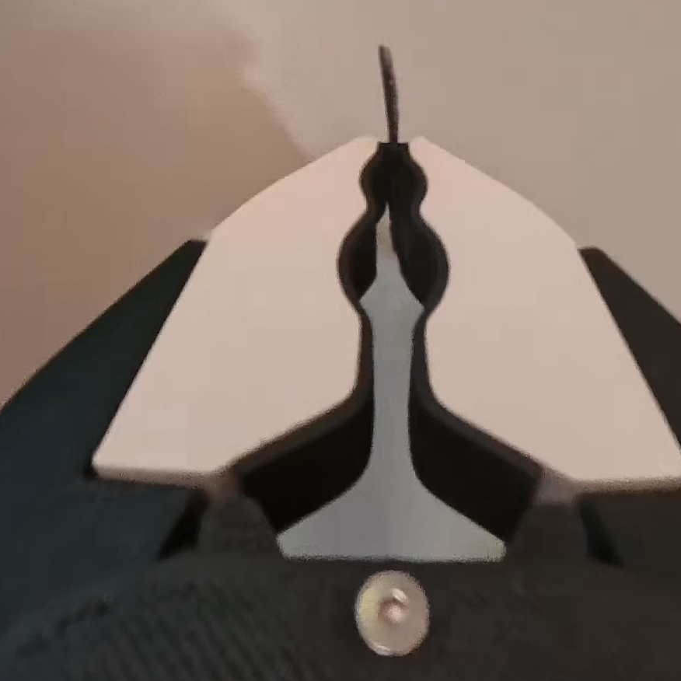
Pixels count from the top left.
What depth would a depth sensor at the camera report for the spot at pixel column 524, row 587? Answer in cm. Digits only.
6
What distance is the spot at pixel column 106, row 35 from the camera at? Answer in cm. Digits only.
18
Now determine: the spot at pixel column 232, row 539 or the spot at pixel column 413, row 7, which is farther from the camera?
spot at pixel column 413, row 7
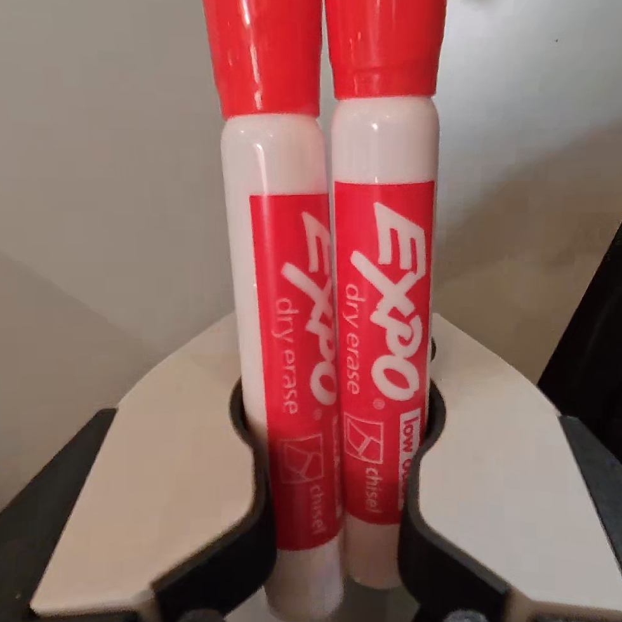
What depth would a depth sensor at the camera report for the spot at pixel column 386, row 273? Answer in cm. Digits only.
8
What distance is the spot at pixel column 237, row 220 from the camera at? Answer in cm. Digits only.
8
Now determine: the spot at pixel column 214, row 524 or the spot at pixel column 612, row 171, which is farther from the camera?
spot at pixel column 612, row 171
